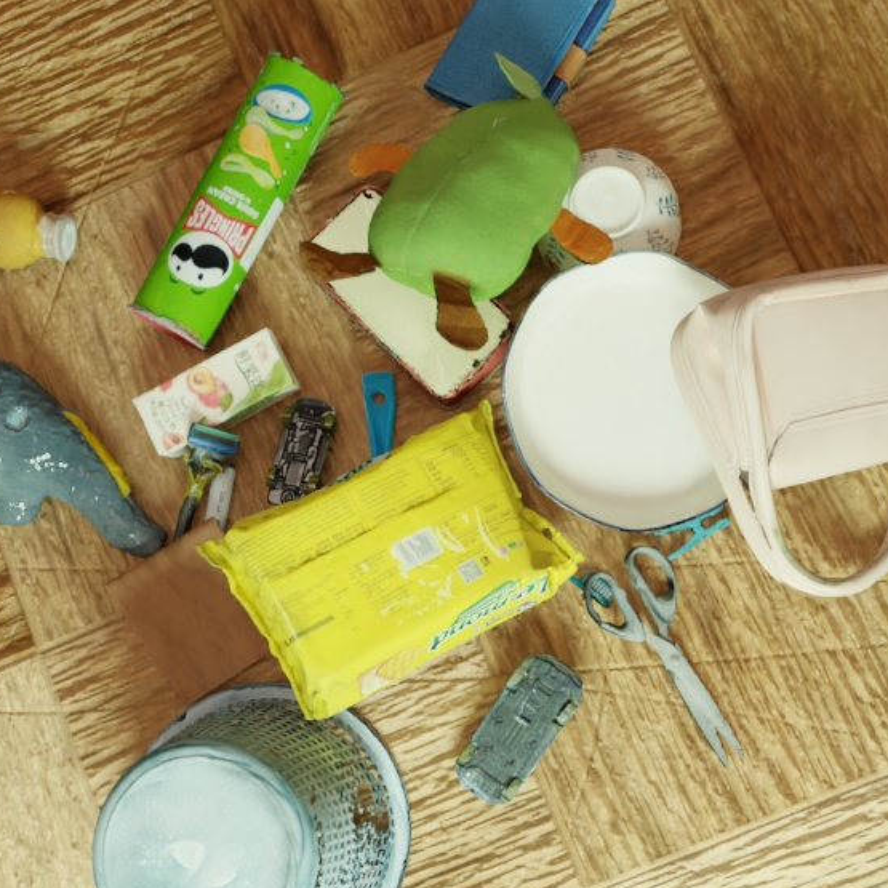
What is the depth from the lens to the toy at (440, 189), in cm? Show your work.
Edge pixels: (320, 282), (559, 110)
Physical size parallel to the image plane ≈ 21.3 cm
Size in the image = sqrt((559 - 320)^2 + (282 - 110)^2) = 294 px
Focal length ≈ 1470 px
Distance = focal length * physical size / size in the image = 1470 * 21.3 / 294 = 106.5 cm
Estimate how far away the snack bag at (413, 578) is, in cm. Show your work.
Edge pixels: (258, 632), (519, 489)
Physical size parallel to the image plane ≈ 21.8 cm
Size in the image = sqrt((519 - 258)^2 + (632 - 489)^2) = 298 px
Distance = focal length * physical size / size in the image = 1470 * 21.8 / 298 = 107.5 cm
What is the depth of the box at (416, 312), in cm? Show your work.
Edge pixels: (329, 221), (488, 378)
Physical size parallel to the image plane ≈ 17.1 cm
Size in the image = sqrt((488 - 329)^2 + (378 - 221)^2) = 223 px
Distance = focal length * physical size / size in the image = 1470 * 17.1 / 223 = 112.7 cm
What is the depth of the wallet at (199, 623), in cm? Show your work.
Edge pixels: (158, 552), (236, 676)
Physical size parallel to the image plane ≈ 11.4 cm
Size in the image = sqrt((236 - 158)^2 + (676 - 552)^2) = 146 px
Distance = focal length * physical size / size in the image = 1470 * 11.4 / 146 = 114.8 cm
